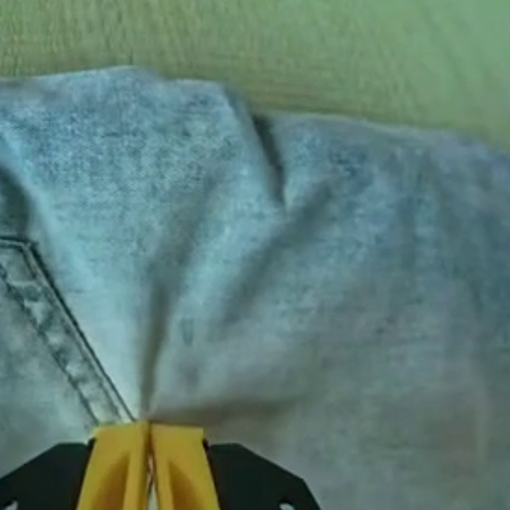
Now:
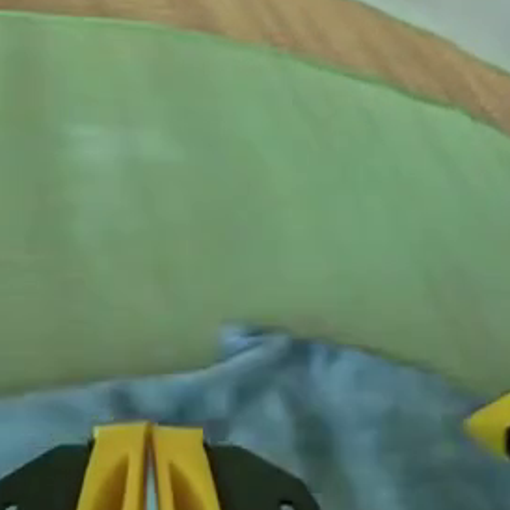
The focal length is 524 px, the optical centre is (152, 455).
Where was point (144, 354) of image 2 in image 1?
[71, 55]
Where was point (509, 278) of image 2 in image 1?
out of view
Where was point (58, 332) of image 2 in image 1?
out of view
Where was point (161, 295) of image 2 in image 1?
out of view
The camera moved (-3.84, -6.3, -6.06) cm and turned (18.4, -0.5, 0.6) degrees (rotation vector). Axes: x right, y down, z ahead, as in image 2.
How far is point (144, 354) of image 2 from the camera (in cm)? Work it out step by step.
Same point in image 1: (71, 55)
Lens distortion: too large to triangulate
Depth by eye ≈ 35.3 cm
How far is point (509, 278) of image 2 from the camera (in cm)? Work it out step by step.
Same point in image 1: out of view, so can't triangulate
Depth by eye ≈ 52.0 cm
